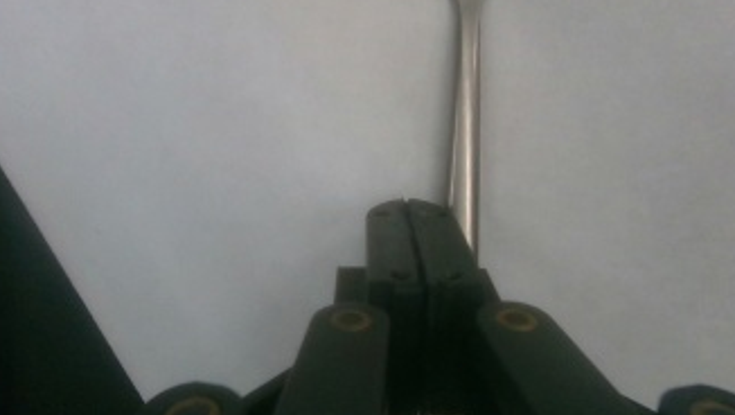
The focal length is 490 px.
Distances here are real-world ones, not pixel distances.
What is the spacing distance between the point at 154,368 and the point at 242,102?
0.07 metres

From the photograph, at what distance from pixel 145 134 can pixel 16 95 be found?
1.34 inches

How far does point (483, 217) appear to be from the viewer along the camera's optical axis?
0.11m

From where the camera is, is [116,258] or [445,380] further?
[116,258]

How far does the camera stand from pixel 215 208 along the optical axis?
116 millimetres

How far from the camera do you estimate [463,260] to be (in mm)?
78

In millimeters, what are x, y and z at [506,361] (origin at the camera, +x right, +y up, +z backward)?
(17, -19, -61)

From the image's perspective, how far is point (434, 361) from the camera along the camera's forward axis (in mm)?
76

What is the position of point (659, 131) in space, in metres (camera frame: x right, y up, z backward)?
(0.066, 0.017, -0.110)

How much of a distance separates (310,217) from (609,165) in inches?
2.73

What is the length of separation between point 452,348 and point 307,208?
52 millimetres

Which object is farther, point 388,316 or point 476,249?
point 476,249

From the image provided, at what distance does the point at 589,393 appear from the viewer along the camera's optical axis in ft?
0.18

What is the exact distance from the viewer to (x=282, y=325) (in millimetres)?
115

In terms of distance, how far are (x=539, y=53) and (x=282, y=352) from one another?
91 millimetres

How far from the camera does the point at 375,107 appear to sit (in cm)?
11.4

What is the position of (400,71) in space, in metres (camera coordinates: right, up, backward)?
(0.008, 0.032, -0.113)

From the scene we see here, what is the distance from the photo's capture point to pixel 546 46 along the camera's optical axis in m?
0.11

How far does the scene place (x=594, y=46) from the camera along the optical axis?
111mm

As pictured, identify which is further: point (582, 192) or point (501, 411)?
point (582, 192)

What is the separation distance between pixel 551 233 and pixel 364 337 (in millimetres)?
64
